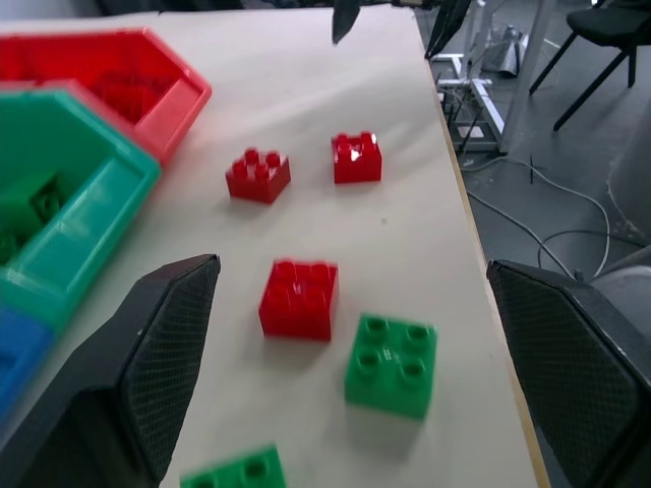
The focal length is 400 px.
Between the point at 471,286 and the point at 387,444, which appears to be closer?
the point at 387,444

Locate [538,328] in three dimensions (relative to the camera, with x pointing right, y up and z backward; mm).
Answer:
(43, -17, -80)

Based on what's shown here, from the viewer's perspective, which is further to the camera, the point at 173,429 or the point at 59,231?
the point at 59,231

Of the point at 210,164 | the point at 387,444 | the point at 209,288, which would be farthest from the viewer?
the point at 210,164

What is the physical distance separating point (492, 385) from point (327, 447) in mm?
70

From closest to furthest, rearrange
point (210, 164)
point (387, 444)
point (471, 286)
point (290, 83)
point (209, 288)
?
1. point (209, 288)
2. point (387, 444)
3. point (471, 286)
4. point (210, 164)
5. point (290, 83)

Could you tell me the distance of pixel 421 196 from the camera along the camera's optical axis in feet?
0.851

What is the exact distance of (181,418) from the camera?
0.076 metres

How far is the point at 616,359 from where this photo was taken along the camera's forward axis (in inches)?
2.42

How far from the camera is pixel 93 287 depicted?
216 mm

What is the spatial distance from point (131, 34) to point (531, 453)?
0.375m

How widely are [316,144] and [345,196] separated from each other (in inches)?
2.85

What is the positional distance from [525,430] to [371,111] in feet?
0.922

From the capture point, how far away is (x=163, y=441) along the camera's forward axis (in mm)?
68

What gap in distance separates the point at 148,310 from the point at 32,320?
0.406 ft

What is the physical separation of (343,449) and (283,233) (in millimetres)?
131

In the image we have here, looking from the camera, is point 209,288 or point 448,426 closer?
point 209,288

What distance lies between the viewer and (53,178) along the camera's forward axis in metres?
0.246

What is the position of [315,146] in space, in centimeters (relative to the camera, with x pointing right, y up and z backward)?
(-0.7, 7.8, -31.6)

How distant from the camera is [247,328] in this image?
7.58 inches

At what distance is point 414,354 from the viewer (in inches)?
6.17

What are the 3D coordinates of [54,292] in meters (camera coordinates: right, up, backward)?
(-0.116, -0.020, -0.170)

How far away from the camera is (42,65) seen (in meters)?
0.335
